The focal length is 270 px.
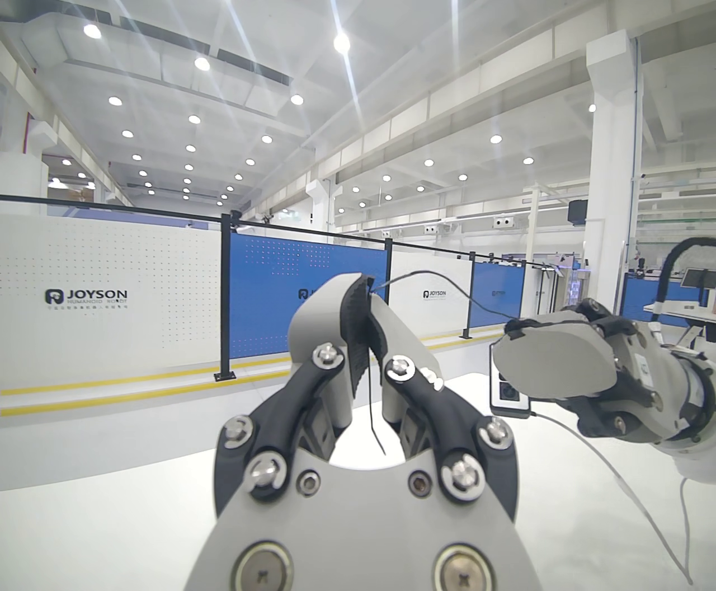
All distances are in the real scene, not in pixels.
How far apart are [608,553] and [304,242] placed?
204.8cm

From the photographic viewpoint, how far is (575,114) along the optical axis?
438.9cm

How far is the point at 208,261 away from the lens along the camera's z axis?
172.0 centimetres

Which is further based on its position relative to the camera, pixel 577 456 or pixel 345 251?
pixel 345 251

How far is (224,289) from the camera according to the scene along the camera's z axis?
177.6 cm

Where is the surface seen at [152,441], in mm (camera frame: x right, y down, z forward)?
(-1086, 750, 1308)

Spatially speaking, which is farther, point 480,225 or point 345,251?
point 480,225

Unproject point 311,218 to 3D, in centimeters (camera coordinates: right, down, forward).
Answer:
(-139.1, -206.7, 713.7)

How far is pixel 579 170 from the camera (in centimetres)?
542.8

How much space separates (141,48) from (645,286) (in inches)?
322.83

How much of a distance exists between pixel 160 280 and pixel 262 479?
1.965 metres

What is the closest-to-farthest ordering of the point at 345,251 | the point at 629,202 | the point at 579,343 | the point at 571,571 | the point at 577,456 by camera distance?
the point at 579,343
the point at 571,571
the point at 577,456
the point at 345,251
the point at 629,202

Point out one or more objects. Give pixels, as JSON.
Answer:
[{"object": "zip tie", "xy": [427, 272]}]

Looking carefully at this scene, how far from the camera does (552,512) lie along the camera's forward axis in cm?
35.3

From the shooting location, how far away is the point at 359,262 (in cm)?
234.1

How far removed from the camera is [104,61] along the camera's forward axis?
362.2cm

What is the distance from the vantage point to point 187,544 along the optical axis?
11.21 inches

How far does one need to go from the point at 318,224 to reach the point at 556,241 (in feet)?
18.854
